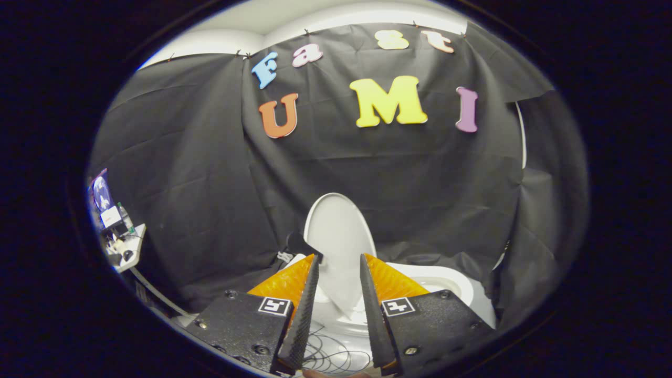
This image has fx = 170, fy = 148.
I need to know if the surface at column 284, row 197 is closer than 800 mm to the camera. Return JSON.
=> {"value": false}
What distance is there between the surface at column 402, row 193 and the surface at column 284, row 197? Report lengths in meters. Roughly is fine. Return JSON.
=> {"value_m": 0.86}
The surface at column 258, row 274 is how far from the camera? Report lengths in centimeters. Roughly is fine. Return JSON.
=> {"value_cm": 113}
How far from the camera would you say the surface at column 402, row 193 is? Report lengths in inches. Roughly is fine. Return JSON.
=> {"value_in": 39}
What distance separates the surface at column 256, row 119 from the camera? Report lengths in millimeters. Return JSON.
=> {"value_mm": 1018}
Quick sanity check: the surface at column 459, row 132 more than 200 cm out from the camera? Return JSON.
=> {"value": false}
